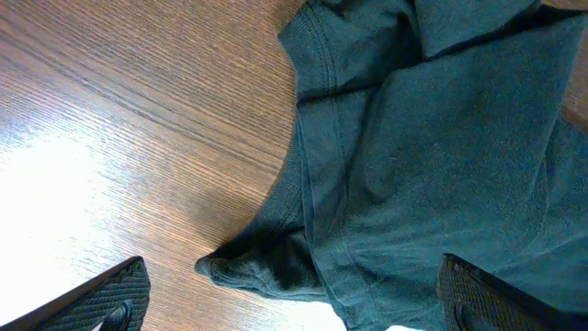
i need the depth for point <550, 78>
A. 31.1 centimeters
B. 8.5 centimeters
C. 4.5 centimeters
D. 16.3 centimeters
D
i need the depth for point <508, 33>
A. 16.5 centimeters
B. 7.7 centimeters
A
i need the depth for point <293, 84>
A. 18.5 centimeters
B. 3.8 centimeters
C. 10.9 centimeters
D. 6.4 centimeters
A
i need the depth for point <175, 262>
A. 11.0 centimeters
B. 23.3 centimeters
B
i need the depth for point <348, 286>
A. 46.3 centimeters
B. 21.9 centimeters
B
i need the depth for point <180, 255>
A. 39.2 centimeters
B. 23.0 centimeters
B
